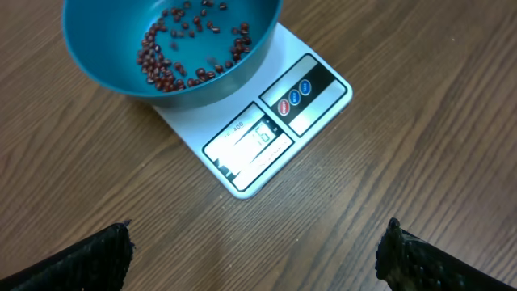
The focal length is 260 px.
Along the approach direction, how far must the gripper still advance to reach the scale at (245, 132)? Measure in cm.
15.4 centimetres
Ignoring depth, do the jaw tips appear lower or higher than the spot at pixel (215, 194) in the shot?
lower
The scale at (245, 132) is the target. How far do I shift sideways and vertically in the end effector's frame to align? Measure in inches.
0.5 inches left, then 1.0 inches down
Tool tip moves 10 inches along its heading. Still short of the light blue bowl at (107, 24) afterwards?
no
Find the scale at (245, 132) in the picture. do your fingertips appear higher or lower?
lower
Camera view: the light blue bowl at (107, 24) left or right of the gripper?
left
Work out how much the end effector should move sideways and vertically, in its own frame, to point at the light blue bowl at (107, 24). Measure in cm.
13.4 centimetres left, then 6.8 centimetres up
